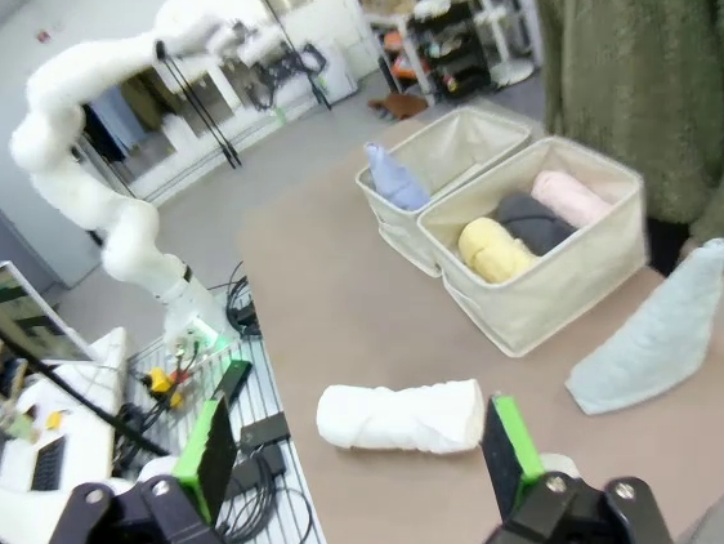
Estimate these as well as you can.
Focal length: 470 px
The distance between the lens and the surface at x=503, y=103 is 300.7 cm.
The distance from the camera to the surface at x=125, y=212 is 95.4 cm.
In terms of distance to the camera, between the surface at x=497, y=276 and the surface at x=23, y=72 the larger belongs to the surface at x=23, y=72.
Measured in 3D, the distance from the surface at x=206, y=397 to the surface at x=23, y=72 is 391.5 cm.
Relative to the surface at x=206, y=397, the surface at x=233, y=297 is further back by 19.4 cm.
